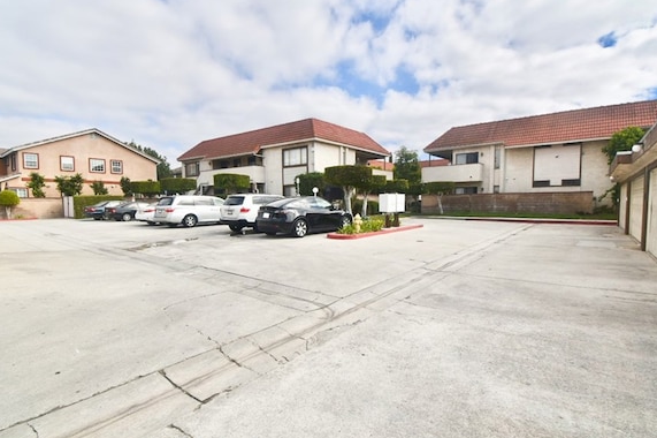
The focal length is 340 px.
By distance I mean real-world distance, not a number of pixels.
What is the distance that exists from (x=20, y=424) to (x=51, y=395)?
1.12 feet

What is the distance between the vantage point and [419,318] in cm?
441

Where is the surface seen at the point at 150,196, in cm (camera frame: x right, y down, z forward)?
(-1858, -233, 3574)

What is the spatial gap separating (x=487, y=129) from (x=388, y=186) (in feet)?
43.4

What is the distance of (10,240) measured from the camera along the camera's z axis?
533 inches

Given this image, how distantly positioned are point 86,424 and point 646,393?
167 inches

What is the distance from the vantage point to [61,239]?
13889mm

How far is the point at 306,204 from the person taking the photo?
12963 mm

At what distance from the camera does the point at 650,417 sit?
235cm

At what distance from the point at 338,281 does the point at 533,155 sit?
2788cm

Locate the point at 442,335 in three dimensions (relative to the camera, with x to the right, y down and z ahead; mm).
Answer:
(1287, 1319, 3834)

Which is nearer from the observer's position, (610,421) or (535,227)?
(610,421)

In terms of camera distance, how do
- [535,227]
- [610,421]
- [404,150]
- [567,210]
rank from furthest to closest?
[404,150] → [567,210] → [535,227] → [610,421]

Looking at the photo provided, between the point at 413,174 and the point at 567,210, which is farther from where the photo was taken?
the point at 413,174

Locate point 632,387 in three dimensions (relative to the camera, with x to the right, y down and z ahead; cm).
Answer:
(245, 136, 273)

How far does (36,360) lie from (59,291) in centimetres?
294

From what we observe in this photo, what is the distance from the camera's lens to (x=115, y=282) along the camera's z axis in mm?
6374

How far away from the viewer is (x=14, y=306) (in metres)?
5.01

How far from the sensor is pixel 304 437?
2.25 metres

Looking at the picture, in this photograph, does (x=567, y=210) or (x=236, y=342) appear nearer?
(x=236, y=342)

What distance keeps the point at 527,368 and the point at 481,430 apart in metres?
1.13

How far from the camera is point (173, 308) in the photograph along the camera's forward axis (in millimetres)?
4918

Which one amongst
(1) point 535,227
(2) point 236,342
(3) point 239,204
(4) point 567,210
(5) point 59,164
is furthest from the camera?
(5) point 59,164
